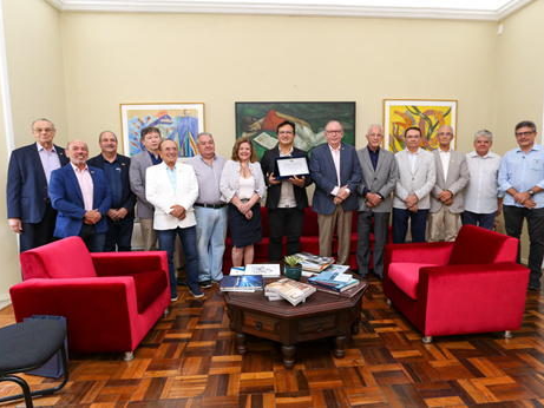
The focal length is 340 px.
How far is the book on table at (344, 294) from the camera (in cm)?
258.2
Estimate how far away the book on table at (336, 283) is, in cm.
267.2
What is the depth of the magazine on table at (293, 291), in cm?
246.3
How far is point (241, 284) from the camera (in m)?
2.666
